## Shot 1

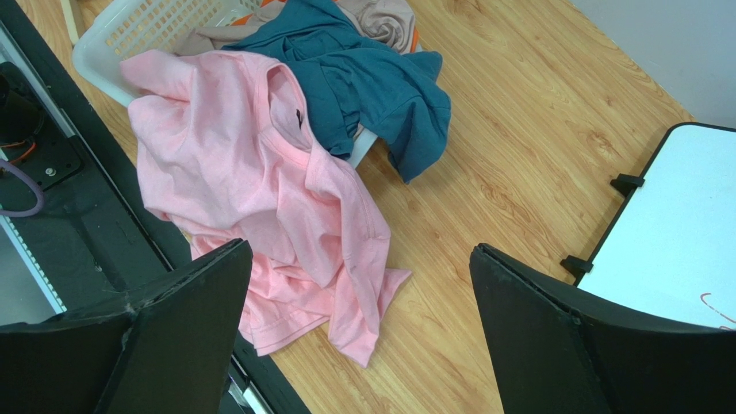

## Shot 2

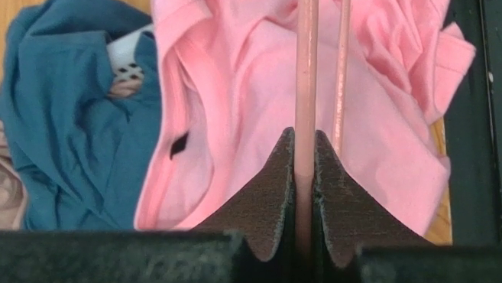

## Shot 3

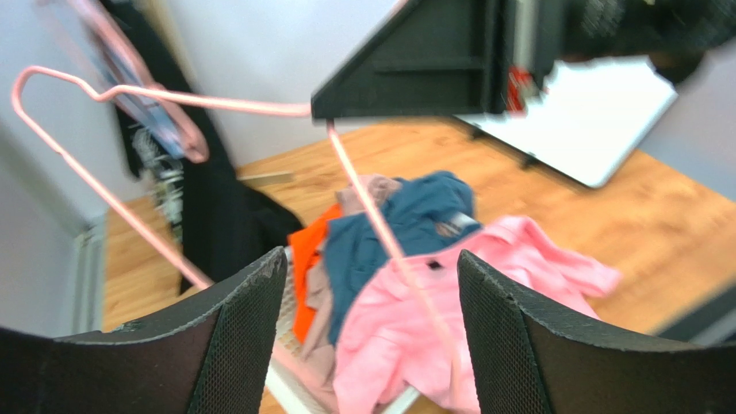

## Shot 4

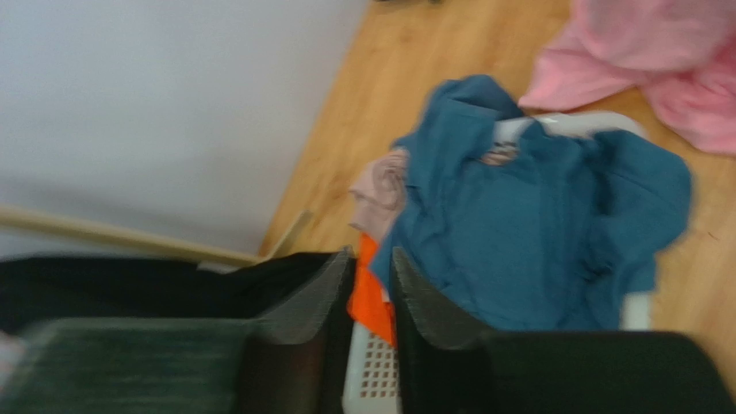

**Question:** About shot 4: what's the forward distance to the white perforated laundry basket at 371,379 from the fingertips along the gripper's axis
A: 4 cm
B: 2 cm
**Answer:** A

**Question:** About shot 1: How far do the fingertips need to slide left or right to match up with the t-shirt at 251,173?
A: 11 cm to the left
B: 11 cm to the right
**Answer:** A

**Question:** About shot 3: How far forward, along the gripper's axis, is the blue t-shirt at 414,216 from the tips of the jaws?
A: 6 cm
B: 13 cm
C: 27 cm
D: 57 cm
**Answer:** C

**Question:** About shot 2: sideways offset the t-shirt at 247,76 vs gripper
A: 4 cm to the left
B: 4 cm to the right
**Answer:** A

